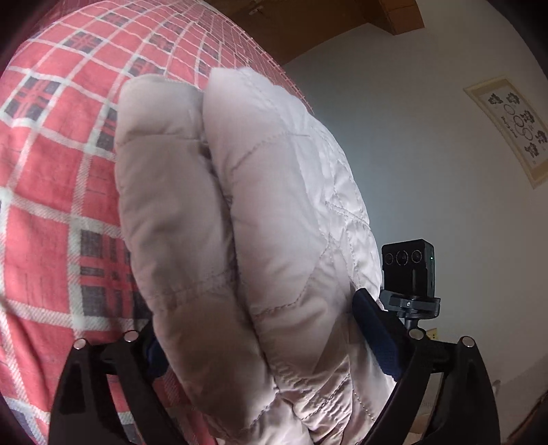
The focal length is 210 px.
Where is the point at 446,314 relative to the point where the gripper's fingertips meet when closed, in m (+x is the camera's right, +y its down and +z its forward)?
(0.961, 0.410, 0.687)

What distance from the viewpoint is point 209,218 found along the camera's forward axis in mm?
81

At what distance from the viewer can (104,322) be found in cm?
7.3

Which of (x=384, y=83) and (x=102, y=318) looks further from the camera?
(x=384, y=83)

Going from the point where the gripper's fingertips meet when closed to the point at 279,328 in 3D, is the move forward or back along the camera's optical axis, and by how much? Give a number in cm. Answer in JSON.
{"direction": "back", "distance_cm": 5.0}

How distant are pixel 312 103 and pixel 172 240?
81.22 inches

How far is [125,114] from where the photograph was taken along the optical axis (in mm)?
66

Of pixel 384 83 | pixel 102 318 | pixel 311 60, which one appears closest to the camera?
pixel 102 318

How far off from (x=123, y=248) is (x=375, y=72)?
213.9 cm

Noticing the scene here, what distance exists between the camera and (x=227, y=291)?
83 mm

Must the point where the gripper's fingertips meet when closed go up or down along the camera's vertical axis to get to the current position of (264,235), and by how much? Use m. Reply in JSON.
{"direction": "up", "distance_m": 0.034}

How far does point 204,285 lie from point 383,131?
158.9 centimetres

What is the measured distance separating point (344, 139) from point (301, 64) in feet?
4.69

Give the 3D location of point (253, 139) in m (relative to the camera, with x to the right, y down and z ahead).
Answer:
(-0.008, -0.039, 0.081)

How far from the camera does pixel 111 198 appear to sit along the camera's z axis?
0.10m

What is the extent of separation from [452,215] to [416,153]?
18.21 inches

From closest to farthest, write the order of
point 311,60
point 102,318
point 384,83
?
point 102,318, point 384,83, point 311,60

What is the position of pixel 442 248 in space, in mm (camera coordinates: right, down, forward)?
(944, 79, 903)

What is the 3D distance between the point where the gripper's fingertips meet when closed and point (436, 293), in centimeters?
121.3

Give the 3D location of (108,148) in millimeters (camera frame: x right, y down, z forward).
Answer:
(-108, -56, 97)

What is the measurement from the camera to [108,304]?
0.260 feet

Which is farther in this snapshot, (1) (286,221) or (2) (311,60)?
(2) (311,60)

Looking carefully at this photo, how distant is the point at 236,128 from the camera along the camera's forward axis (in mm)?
81

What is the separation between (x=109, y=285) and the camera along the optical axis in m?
0.08

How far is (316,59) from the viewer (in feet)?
5.86

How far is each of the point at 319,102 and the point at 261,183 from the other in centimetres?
201.0

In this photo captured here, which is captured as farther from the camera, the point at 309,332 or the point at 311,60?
the point at 311,60
